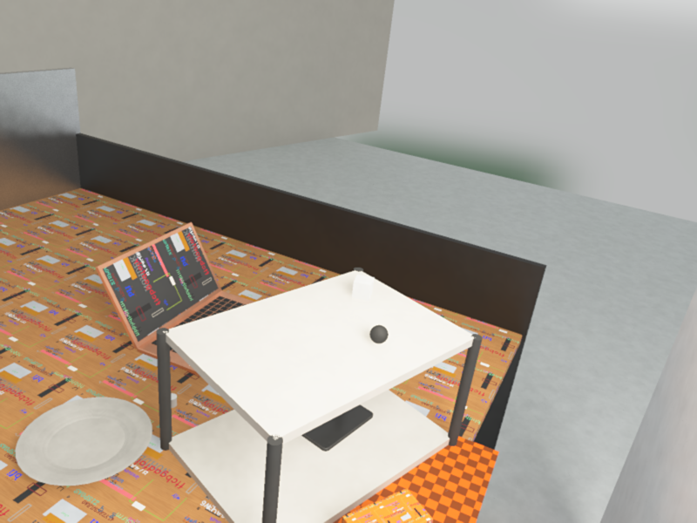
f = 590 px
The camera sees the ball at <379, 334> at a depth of 96.9 cm.
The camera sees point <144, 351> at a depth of 129.1 cm.
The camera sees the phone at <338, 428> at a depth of 111.3 cm.
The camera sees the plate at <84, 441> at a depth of 104.1 cm.
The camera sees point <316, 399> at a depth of 83.9 cm.
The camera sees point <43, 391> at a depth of 115.2 cm.
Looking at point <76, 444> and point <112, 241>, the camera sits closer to point <76, 444>.
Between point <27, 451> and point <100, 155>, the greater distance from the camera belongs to point <100, 155>.
